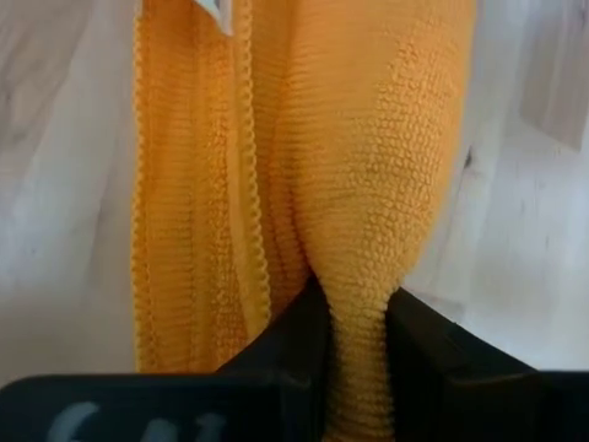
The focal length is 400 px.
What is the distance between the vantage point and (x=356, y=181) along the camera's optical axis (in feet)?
0.298

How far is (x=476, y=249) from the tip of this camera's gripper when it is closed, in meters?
0.063

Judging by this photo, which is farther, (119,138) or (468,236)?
(468,236)

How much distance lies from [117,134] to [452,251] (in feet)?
0.366

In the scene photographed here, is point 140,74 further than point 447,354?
Yes

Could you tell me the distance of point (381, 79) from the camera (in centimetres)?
9.3

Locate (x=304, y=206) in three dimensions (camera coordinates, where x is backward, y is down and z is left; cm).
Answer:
(-9.7, -0.3, -0.3)

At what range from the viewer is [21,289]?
0.090m

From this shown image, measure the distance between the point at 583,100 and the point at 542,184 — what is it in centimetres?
4.3

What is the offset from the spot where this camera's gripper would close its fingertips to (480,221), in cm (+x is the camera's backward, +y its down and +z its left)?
(-3.5, -2.0, -5.4)

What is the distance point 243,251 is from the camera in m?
0.097

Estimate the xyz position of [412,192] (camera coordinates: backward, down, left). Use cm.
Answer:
(-9.1, -0.7, -2.7)

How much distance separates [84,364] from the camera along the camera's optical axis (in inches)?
3.67

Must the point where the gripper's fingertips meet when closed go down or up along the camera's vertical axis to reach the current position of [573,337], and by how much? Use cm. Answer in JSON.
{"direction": "down", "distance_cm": 2.8}

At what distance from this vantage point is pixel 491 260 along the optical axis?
0.145m

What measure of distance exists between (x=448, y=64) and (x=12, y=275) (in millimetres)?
113

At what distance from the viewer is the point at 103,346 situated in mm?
95

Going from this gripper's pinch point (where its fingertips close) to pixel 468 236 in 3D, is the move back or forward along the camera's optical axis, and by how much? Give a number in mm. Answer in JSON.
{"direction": "forward", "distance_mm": 33}

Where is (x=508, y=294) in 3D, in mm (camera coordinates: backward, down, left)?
(-147, 28, -81)

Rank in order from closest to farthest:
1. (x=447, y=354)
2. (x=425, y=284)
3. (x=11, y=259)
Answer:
(x=447, y=354), (x=11, y=259), (x=425, y=284)

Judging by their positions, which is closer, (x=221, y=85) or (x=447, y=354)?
(x=447, y=354)

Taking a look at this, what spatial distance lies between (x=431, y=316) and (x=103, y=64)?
0.096 m

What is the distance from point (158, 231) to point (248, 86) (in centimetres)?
4.3

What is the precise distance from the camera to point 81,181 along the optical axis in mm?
94

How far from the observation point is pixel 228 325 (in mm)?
98

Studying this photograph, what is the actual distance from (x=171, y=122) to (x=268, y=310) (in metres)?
0.053

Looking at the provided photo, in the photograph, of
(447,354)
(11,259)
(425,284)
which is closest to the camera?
(447,354)
